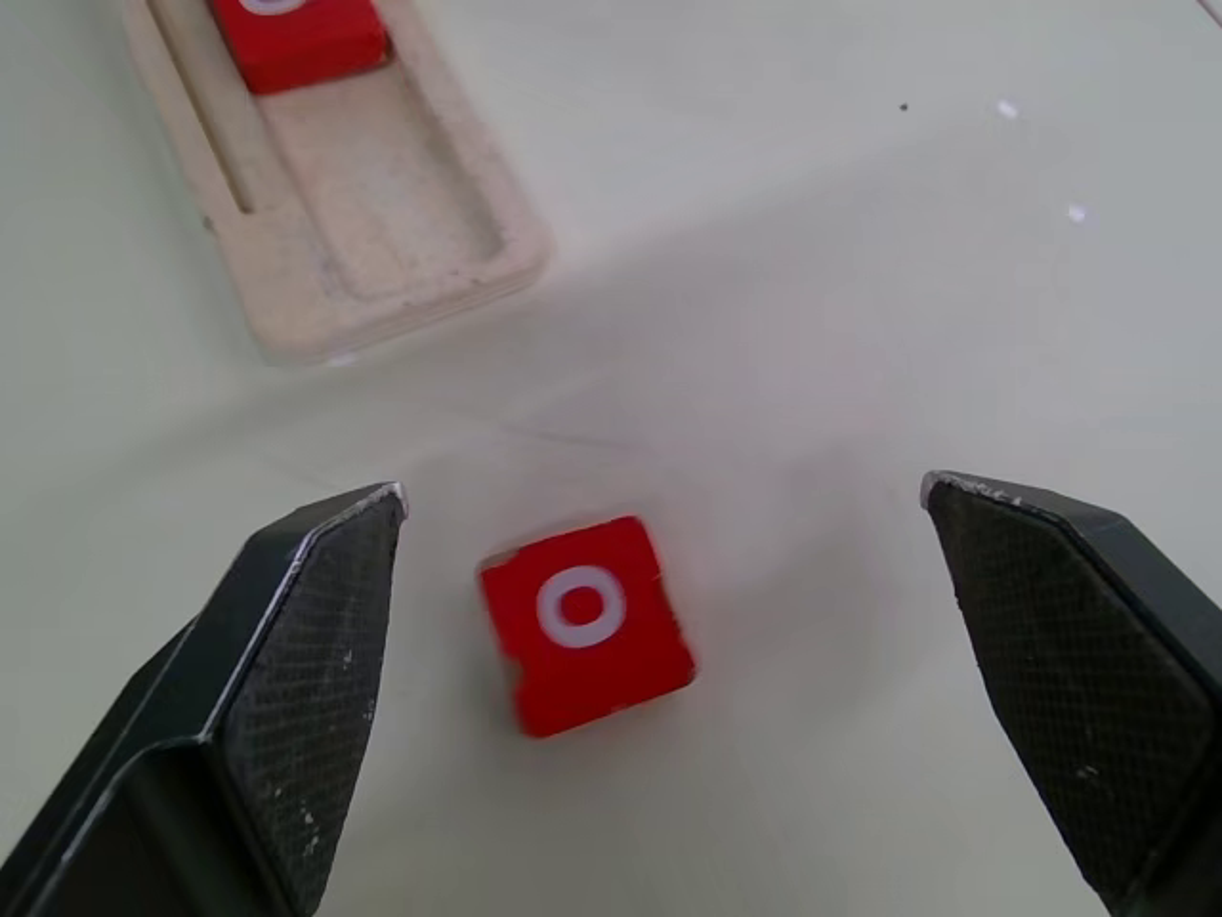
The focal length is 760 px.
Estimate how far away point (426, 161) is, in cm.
16.4
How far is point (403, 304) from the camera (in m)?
0.153
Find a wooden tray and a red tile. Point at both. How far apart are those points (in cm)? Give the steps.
Wooden tray: at (363, 211), depth ≈ 15.8 cm
Red tile: at (296, 37), depth ≈ 16.1 cm
Offset in the image plane ≈ 4.2 cm
Depth offset = 16.1 − 15.8 = 0.3 cm
Straight-line distance = √(offset in the image plane² + depth offset²) = √(4.2² + 0.3²) = 4.2 cm
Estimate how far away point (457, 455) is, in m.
0.142
